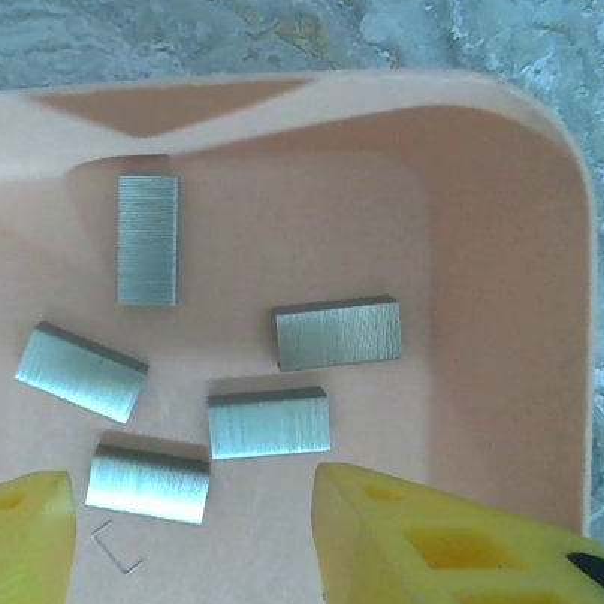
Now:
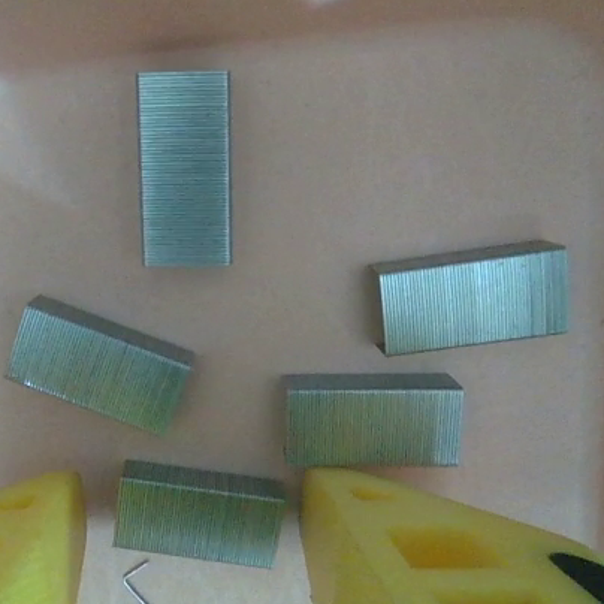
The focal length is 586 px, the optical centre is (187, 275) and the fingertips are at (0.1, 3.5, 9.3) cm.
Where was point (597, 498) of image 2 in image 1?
[427, 473]
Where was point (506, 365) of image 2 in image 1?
[360, 379]
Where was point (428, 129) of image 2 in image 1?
[313, 219]
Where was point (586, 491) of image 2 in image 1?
[420, 468]
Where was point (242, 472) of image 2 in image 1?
[181, 454]
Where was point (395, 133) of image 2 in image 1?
[291, 221]
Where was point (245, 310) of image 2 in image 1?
[185, 335]
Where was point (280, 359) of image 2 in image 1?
[208, 371]
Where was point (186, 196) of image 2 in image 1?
[147, 258]
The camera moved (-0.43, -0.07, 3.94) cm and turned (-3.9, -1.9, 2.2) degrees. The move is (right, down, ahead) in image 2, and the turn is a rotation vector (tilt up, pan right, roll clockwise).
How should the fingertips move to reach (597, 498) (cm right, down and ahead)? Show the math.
Same point in image 1: (427, 473)
Lens distortion: small
Corrected for the turn = (427, 473) rotated by (3.9, 1.9, -2.2) degrees = (452, 422)
Parallax in x = 452 − 597 = -145 px
Pixels from centre = 452 − 187 = 265 px
Depth = (focal length × move right − pixels from centre × move ahead) ÷ parallax = (586 × (-0.43) − 265 × 3.94) ÷ (-145) = (-251.98 − 1044.1) ÷ (-145) = -1296.08 ÷ (-145) = 8.9 cm
Right of the camera = (x − centre x) × depth ÷ focal length = (597 − 187) × 8.9 ÷ 586 = 6.2 cm
Down from the camera = (y − centre y) × depth ÷ focal length = (498 − 275) × 8.9 ÷ 586 = 3.4 cm
From the fingertips = (right, down, depth) − fingertips = (6.2, 3.4, 8.9) − (0.1, 3.5, 9.3) = (6.1, -0.1, -0.4) cm
If I closed now, would that point be between the fingertips? no
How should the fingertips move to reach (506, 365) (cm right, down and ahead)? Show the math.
Same point in image 1: (360, 379)
Lens distortion: small
Corrected for the turn = (360, 379) rotated by (3.9, 1.9, -2.2) degrees = (383, 332)
Parallax in x = 383 − 506 = -123 px
Pixels from centre = 383 − 187 = 196 px
Depth = (focal length × move right − pixels from centre × move ahead) ÷ parallax = (586 × (-0.43) − 196 × 3.94) ÷ (-123) = (-251.98 − 772.24) ÷ (-123) = -1024.22 ÷ (-123) = 8.3 cm
Right of the camera = (x − centre x) × depth ÷ focal length = (506 − 187) × 8.3 ÷ 586 = 4.5 cm
Down from the camera = (y − centre y) × depth ÷ focal length = (365 − 275) × 8.3 ÷ 586 = 1.3 cm
From the fingertips = (right, down, depth) − fingertips = (4.5, 1.3, 8.3) − (0.1, 3.5, 9.3) = (4.4, -2.2, -1.0) cm
If I closed now, would that point be between the fingertips? no
